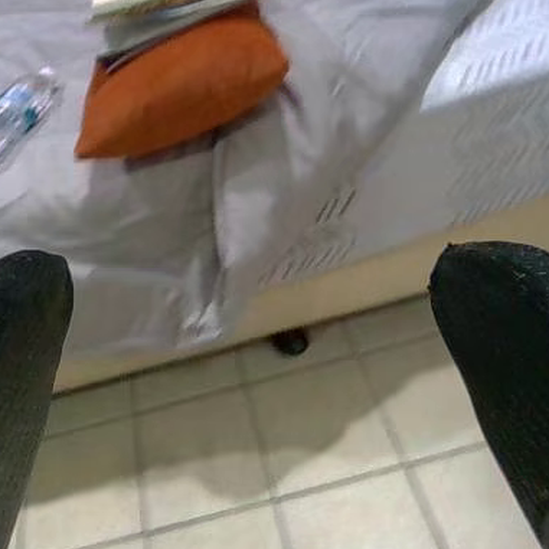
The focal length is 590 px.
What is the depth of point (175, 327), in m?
0.728
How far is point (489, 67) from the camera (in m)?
0.699
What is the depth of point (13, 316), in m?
0.074
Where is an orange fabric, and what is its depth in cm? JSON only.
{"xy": [216, 69], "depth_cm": 58.4}
